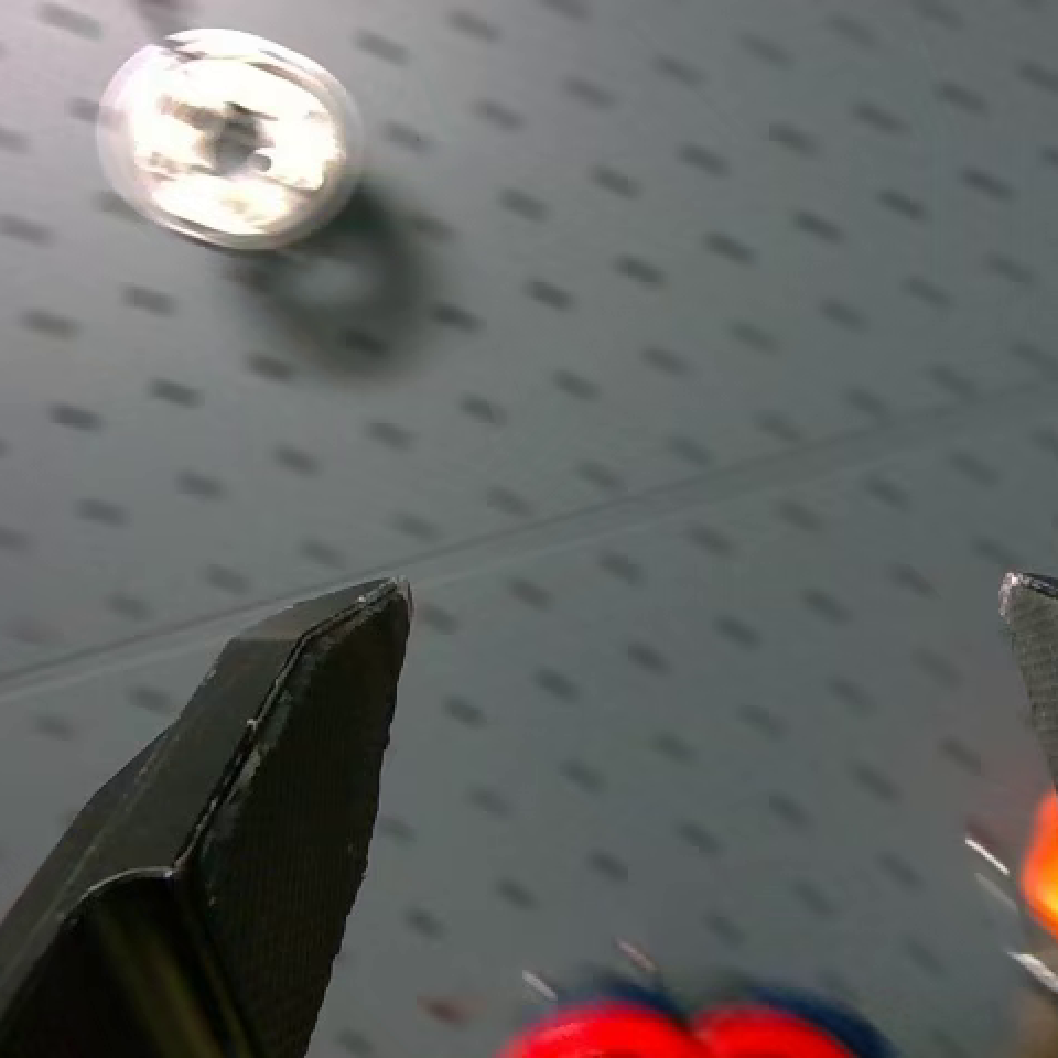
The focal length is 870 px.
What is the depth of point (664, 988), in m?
0.225
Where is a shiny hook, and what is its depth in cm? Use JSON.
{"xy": [230, 135], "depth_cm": 21.7}
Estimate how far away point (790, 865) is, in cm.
22.9
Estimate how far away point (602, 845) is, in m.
0.224
